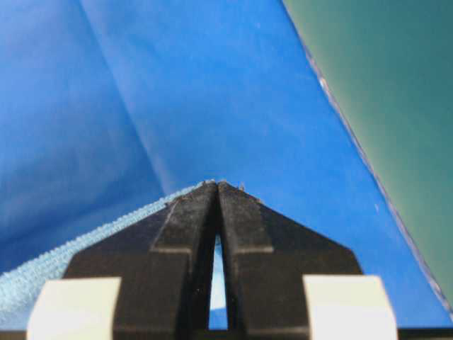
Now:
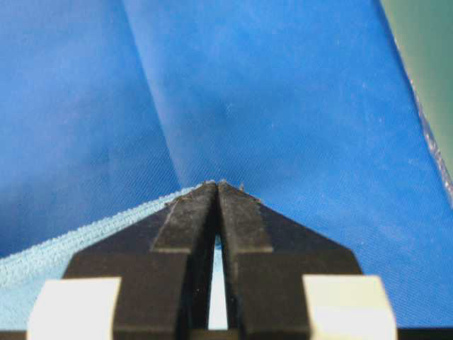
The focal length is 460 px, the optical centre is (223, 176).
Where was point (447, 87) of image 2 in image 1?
[319, 21]
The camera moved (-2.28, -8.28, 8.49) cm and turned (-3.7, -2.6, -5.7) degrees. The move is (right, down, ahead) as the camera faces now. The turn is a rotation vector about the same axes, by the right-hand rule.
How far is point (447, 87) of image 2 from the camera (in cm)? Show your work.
In image 1: (319, 21)
Lens distortion: small
Corrected for the turn = (319, 21) rotated by (3.7, 2.6, 5.7) degrees = (361, -3)
Disparity in y = -3 - 87 = -90 px
Pixels from centre = -3 - 176 = -179 px
Depth = (focal length * move down - pixels from centre * move ahead) / disparity = (460 * (-8.28) - (-179) * 8.49) / (-90) = (-3808.8 - (-1519.71)) / (-90) = -2289.09 / (-90) = 25.4 cm
